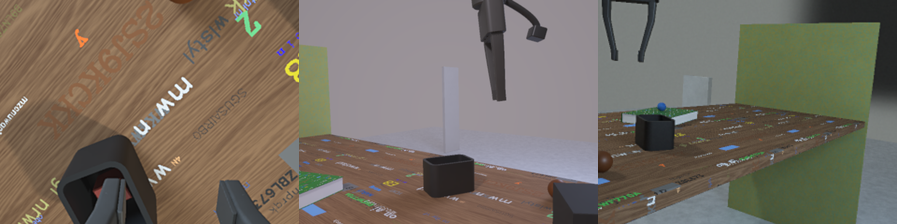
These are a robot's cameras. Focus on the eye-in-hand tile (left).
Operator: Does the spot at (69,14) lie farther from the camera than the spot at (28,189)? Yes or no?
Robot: no
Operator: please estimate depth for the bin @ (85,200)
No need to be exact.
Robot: Around 13 in.
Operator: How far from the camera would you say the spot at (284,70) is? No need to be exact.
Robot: Depth: 13 in.
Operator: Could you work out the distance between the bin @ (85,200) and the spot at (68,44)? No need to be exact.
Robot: Estimated: 7 in.
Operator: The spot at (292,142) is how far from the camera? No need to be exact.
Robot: 14 in from the camera.
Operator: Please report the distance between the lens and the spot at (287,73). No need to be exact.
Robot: It's about 13 in away.
